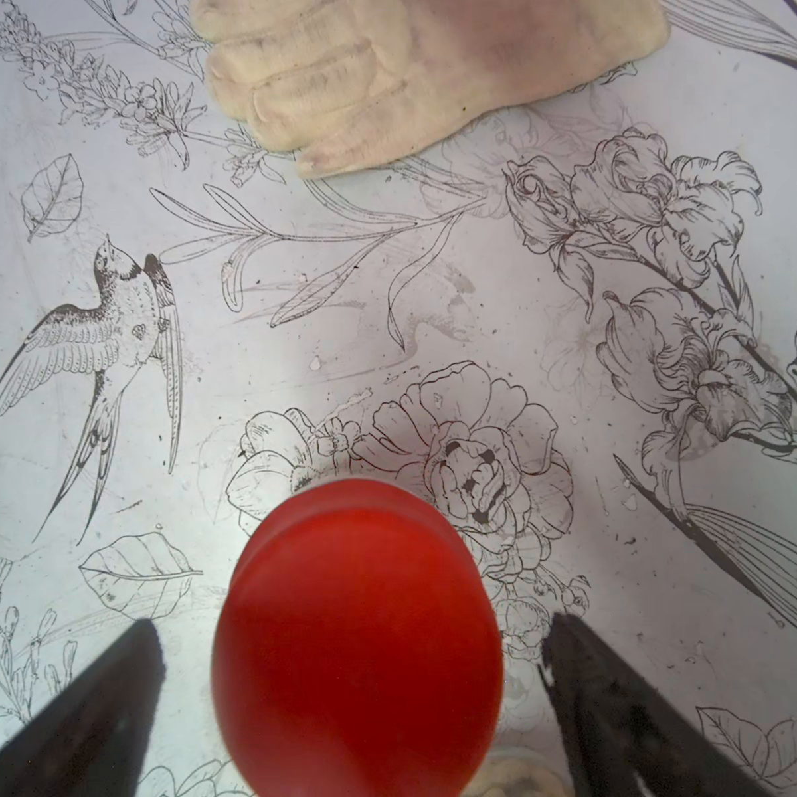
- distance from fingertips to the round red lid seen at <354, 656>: 0.2 centimeters
